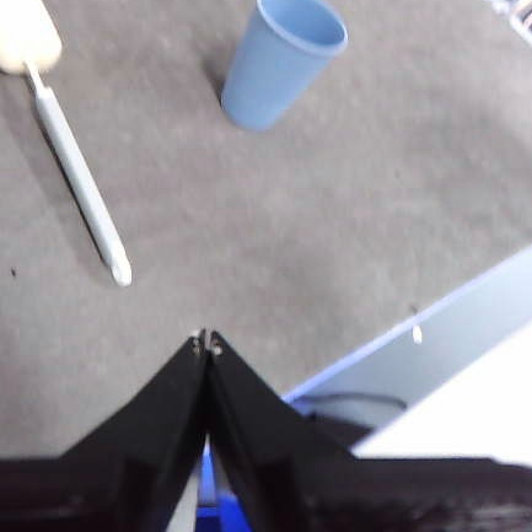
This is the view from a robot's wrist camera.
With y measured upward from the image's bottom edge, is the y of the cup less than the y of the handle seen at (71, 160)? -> no
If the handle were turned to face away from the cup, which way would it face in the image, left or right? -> left
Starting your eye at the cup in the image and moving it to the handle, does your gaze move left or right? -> left
